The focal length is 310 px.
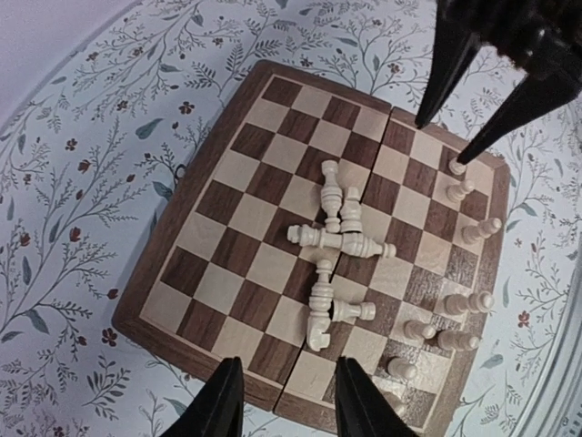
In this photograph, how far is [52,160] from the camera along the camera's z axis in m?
0.28

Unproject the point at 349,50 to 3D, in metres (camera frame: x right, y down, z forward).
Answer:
(0.073, -0.196, 0.334)

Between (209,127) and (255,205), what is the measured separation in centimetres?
10.7

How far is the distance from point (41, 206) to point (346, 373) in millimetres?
338

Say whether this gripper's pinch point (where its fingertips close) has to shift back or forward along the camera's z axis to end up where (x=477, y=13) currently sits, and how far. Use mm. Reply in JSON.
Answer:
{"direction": "back", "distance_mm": 39}

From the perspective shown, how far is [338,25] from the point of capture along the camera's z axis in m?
0.35

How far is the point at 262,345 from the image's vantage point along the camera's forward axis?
209 mm

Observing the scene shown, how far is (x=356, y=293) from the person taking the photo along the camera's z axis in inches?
8.76

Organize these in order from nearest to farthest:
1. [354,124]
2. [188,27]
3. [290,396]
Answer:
[290,396] < [354,124] < [188,27]

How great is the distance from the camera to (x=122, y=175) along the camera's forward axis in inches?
10.76

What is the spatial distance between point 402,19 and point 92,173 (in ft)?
1.45

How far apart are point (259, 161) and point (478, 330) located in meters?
0.24

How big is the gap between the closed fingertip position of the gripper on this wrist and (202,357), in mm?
138

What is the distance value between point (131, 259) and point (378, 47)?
14.33 inches

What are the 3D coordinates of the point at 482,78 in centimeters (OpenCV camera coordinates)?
(26.2, -18.2, 33.6)

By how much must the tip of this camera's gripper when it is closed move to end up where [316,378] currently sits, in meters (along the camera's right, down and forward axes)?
(0.019, 0.067, 0.108)

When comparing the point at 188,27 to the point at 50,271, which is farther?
the point at 188,27

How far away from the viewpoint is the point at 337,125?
26.7 centimetres

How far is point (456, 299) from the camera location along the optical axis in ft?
0.69

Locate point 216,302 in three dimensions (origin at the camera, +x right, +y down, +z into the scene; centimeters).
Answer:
(-5.3, 6.5, 21.7)

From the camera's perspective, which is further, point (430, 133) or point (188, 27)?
point (188, 27)

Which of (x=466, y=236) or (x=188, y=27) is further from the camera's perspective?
(x=188, y=27)

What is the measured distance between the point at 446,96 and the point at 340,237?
120 millimetres

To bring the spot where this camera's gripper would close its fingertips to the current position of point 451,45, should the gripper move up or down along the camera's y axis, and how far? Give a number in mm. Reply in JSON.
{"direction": "up", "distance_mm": 131}

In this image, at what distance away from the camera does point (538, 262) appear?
0.26m

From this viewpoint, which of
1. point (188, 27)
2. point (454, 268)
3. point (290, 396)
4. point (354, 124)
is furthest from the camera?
point (188, 27)

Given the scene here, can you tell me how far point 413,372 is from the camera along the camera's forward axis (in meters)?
0.18
